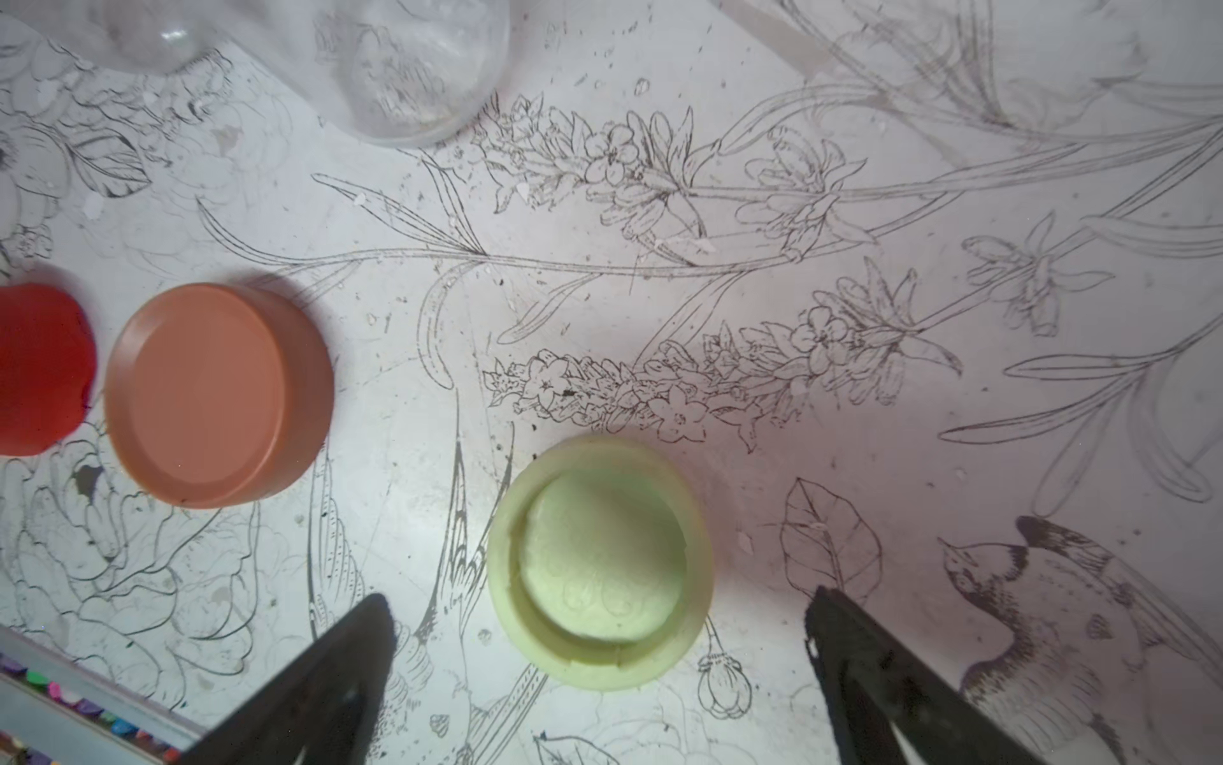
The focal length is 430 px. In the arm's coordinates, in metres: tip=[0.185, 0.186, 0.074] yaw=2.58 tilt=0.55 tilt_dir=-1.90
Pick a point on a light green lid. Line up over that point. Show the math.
Light green lid: pixel (599, 561)
Going straight down, the gripper lands at: (626, 539)
Error right in the image ~ -0.010 m
Error up in the image ~ -0.007 m
Image right, in the arm's axes = (cos(yaw), sin(yaw)) = (cos(2.58), sin(2.58)) = (-0.846, 0.533)
Image up, in the arm's axes = (-sin(yaw), cos(yaw)) = (-0.533, -0.846)
Move = error right * image right + error up * image up = -0.010 * (-0.846, 0.533) + (-0.007) * (-0.533, -0.846) = (0.012, 0.001) m
Goal = tip + move = (0.185, 0.186) + (0.012, 0.001) = (0.197, 0.187) m
Length of the move = sqrt(0.012**2 + 0.001**2) = 0.012 m
Lined up to begin with (within 0.02 m)? 0.012 < 0.02, so yes
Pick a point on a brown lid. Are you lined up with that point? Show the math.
Brown lid: pixel (216, 393)
Going straight down, the gripper lands at: (626, 539)
Error right in the image ~ -0.155 m
Error up in the image ~ 0.048 m
Image right, in the arm's axes = (cos(yaw), sin(yaw)) = (cos(2.58), sin(2.58)) = (-0.846, 0.533)
Image up, in the arm's axes = (-sin(yaw), cos(yaw)) = (-0.533, -0.846)
Move = error right * image right + error up * image up = -0.155 * (-0.846, 0.533) + 0.048 * (-0.533, -0.846) = (0.106, -0.123) m
Goal = tip + move = (0.185, 0.186) + (0.106, -0.123) = (0.291, 0.063) m
Length of the move = sqrt(0.106**2 + (-0.123)**2) = 0.162 m
Lined up (within 0.02 m)? 0.162 >= 0.02, so no
